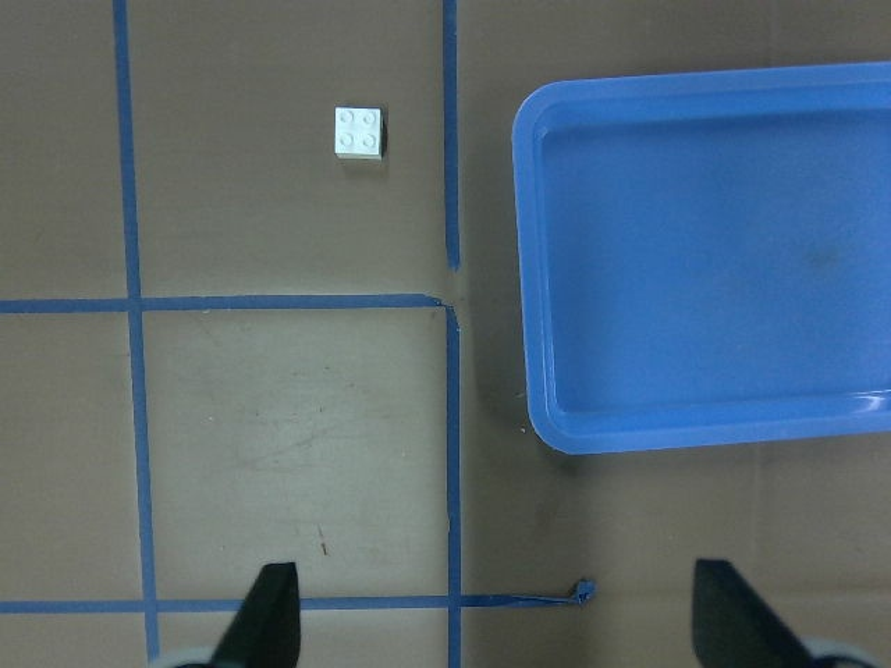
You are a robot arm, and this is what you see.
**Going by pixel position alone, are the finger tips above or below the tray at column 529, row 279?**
Below.

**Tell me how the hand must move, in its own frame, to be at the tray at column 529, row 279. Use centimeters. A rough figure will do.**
4 centimeters to the right; 7 centimeters up; 31 centimeters forward.

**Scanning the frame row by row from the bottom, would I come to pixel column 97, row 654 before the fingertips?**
Yes.

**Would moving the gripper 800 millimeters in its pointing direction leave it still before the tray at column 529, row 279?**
No.

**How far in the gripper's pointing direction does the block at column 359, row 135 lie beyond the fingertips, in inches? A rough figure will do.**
13 inches.

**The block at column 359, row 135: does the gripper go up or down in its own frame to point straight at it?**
Up.

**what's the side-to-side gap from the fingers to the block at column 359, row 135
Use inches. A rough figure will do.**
3 inches to the left.

